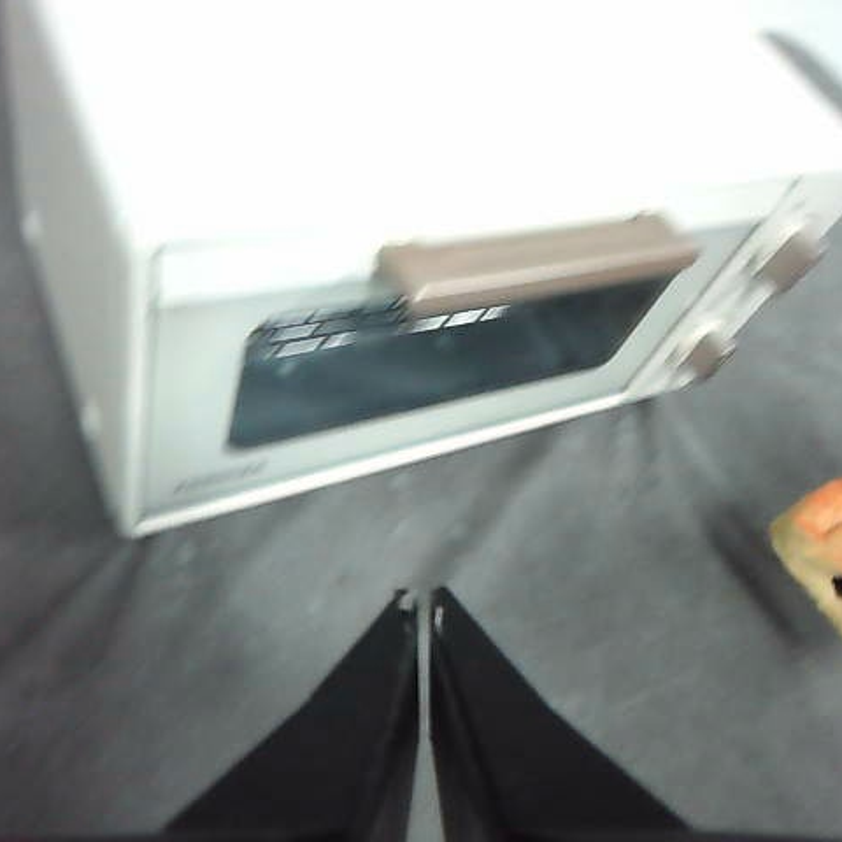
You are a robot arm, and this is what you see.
I'm trying to aim at the handle near x=527, y=267 — tell me the sideways and up/down shift. Answer in mm. Use signs: + is right and down.
=> [36, -24]
how far left right up down to get on the oven near x=430, y=106
Answer in mm. Count right and down as positive.
=> [2, -78]
Please report the distance between the fingertips and the bread near x=834, y=535. Answer in mm.
=> 349
Given the gripper's current pointing direction, how far ahead of the fingertips is the oven near x=430, y=106 in mm?
=> 208
So how far away from us is the handle near x=527, y=267 in this picture in mm?
=> 284
